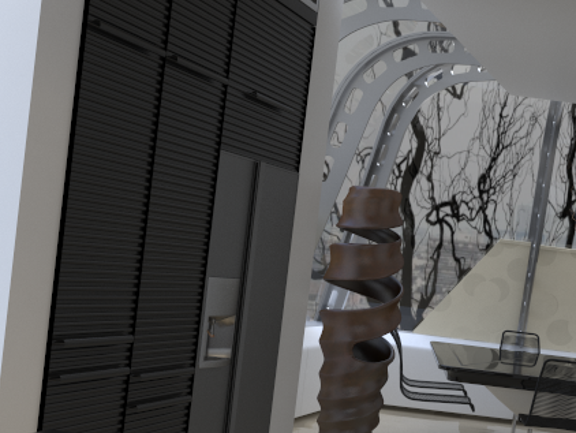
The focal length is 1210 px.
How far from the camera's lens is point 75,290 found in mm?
4287

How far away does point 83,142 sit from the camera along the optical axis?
13.9 feet

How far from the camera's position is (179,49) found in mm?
4878

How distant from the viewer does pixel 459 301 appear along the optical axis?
1170cm

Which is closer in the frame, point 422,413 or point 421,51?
point 421,51

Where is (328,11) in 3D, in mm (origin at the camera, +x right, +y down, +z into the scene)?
(219, -1072, 6486)

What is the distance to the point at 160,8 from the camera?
4.68 metres

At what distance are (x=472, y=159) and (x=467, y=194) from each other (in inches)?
13.6

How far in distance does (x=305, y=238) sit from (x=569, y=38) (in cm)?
222

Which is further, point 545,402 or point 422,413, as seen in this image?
point 422,413

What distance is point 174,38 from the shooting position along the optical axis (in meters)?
4.82

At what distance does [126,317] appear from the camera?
4.67 meters

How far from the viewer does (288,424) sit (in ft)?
21.6

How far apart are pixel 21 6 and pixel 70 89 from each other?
319mm

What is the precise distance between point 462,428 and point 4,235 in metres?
7.34

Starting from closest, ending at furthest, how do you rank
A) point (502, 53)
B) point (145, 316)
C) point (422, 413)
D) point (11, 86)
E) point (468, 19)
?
1. point (11, 86)
2. point (145, 316)
3. point (468, 19)
4. point (502, 53)
5. point (422, 413)

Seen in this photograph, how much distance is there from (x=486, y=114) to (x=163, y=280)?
6.84m

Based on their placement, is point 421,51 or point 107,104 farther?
point 421,51

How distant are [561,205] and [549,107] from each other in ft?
3.20

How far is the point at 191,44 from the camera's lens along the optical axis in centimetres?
496

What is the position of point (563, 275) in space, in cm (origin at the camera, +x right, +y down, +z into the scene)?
(265, 56, 1150)

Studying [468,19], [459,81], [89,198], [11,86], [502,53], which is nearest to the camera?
[11,86]

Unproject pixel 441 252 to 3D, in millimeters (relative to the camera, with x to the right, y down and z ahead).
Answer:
(1483, 339, 11659)
